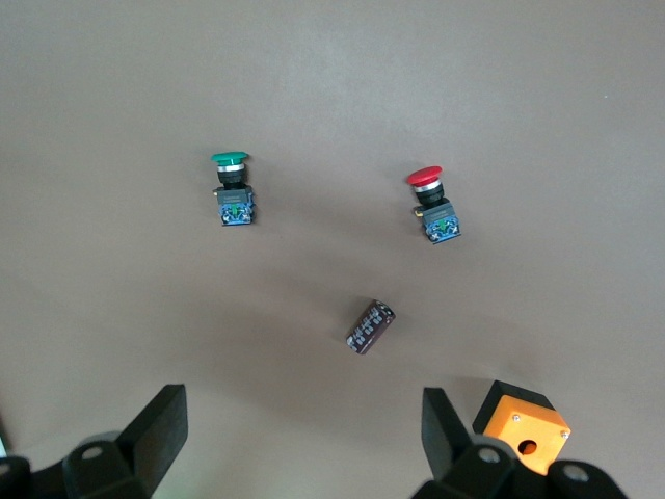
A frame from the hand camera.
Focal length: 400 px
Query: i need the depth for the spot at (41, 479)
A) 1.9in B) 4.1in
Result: B
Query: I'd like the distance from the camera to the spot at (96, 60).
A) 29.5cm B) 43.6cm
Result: B
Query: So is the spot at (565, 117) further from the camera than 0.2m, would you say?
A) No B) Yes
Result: B
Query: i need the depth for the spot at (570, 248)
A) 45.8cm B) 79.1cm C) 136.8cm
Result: A
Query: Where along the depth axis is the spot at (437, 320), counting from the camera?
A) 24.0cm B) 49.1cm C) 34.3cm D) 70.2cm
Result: B
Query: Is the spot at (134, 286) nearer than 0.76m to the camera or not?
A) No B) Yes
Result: B
